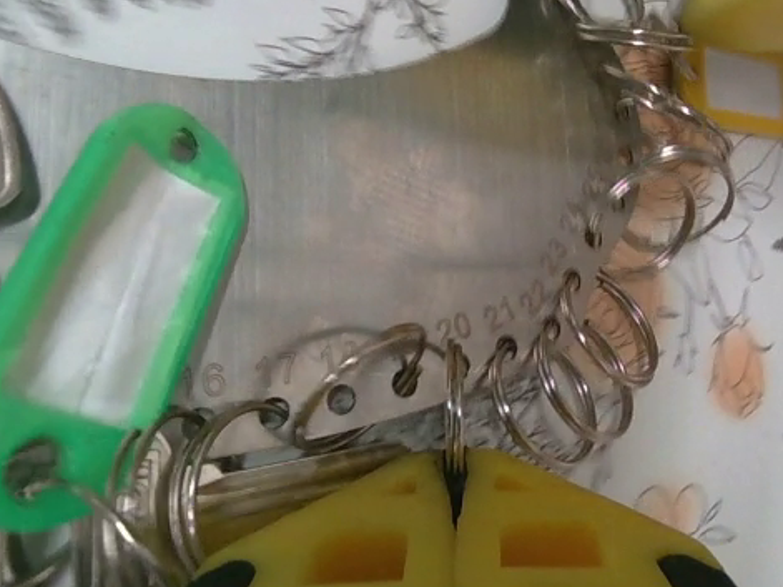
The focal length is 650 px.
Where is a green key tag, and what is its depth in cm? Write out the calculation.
Position in the image: (72, 363)
Endpoints: (8, 273), (180, 374)
Size in pixels = √((180 - 8)² + (374 - 273)²) = 199 px
Physical size ≈ 2.2 cm
Depth = focal length × physical size / size in pixels = 650 × 2.2 / 199 = 7.2 cm
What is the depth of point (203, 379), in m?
0.08
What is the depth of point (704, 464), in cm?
13.1
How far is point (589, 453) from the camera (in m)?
0.12
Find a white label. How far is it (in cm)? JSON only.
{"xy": [745, 85], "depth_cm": 15.4}
